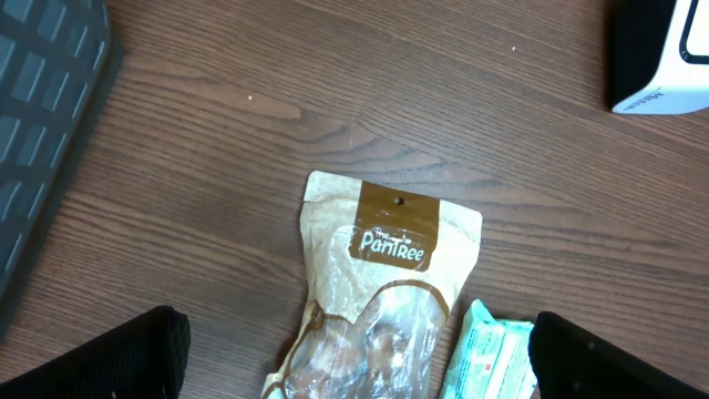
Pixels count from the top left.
- Sweeping a ruler's edge top-to-bottom across the picture, which object does it meet first, the white barcode scanner at pixel (660, 29) or the PanTree snack pouch at pixel (392, 238)?
= the white barcode scanner
- If a horizontal line swept up the image from its bottom edge, which would it touch first, the PanTree snack pouch at pixel (392, 238) or the white barcode scanner at pixel (660, 29)?
= the PanTree snack pouch
- To make the white barcode scanner at pixel (660, 29)'s bounding box enclose the teal packet at pixel (491, 375) as well, do you extend it on the left or right side?
= left
- A crop window is centered on the teal packet at pixel (491, 375). To re-center it on the white barcode scanner at pixel (660, 29), which way should it slide, right or left?
= right
